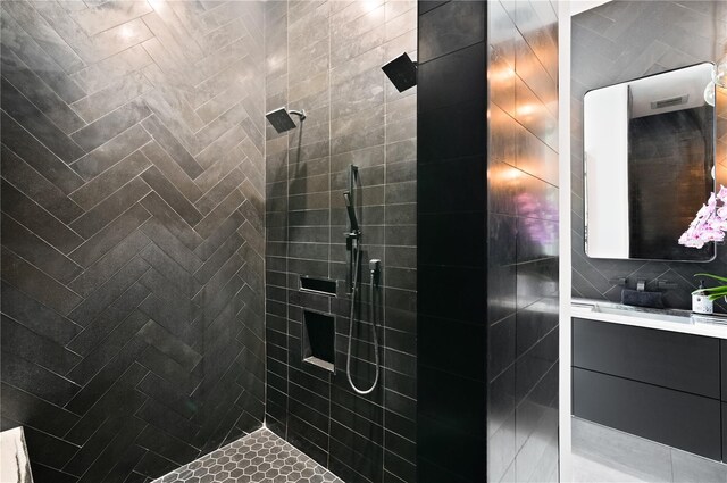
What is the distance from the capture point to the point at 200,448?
234cm

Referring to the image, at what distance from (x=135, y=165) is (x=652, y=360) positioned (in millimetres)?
3227

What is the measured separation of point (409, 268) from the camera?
1.83m

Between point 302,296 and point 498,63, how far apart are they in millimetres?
1935

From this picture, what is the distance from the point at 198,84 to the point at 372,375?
7.08 feet

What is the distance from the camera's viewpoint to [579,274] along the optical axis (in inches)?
105

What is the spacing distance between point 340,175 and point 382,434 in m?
1.52

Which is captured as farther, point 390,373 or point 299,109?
point 299,109

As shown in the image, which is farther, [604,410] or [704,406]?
[604,410]

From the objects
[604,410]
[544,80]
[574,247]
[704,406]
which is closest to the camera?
[544,80]

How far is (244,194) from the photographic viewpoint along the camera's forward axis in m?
2.59

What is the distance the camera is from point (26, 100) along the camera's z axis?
1712mm

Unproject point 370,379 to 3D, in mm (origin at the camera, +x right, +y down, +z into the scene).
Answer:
(42, 784, 2002)

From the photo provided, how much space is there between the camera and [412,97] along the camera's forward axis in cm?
181

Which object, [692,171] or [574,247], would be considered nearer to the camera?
[692,171]

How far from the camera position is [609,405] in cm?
220

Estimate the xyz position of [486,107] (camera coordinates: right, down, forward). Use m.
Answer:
(0.28, -0.30, 0.78)

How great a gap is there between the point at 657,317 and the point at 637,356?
256mm

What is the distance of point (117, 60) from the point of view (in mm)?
1984

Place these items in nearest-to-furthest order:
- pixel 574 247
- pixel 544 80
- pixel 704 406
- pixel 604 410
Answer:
pixel 544 80 < pixel 704 406 < pixel 604 410 < pixel 574 247

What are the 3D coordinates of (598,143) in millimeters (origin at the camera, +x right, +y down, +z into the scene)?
(1716, -715, 2566)

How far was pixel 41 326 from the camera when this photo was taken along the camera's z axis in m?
1.74

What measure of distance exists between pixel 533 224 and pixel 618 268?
179 cm
